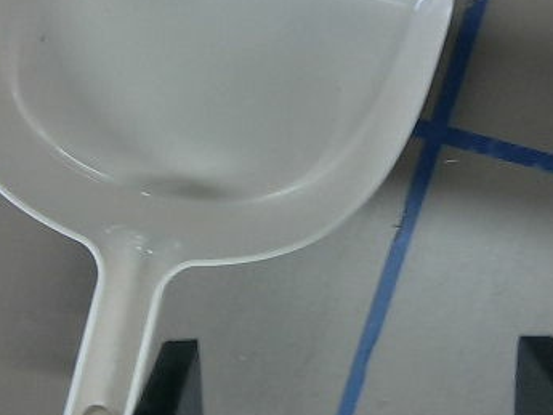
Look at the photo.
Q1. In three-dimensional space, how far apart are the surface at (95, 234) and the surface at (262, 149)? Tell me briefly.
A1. Just about 10 centimeters.

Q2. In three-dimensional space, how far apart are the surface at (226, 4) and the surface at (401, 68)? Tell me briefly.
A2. Just about 9 centimeters.

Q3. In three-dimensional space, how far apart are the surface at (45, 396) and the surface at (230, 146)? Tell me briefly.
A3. Just about 18 centimeters.

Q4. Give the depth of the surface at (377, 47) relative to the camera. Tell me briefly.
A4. About 37 centimeters.

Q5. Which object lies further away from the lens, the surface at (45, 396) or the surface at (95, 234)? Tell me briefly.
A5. The surface at (45, 396) is farther.

